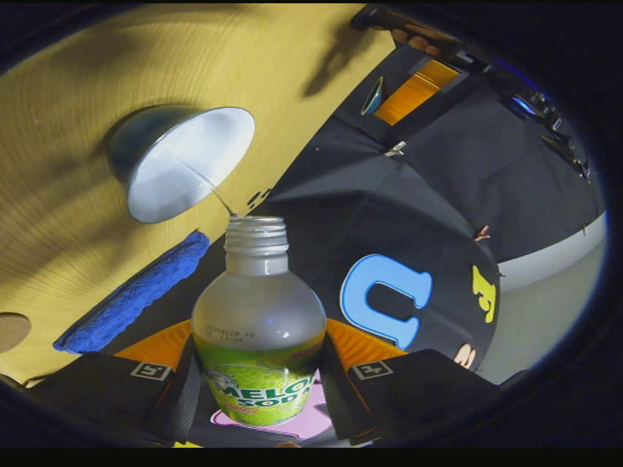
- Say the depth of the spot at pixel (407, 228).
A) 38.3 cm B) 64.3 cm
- B)
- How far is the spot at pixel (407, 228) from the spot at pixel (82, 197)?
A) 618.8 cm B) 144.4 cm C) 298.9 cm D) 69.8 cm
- D)
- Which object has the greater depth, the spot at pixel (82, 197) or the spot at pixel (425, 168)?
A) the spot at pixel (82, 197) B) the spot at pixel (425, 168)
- B)
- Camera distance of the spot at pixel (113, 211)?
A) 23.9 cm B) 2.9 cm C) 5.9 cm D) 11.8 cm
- D)
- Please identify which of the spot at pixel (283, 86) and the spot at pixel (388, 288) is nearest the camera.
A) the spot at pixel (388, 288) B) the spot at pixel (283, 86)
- B)
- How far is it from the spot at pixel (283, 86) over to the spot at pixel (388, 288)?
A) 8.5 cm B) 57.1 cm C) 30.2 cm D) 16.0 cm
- B)
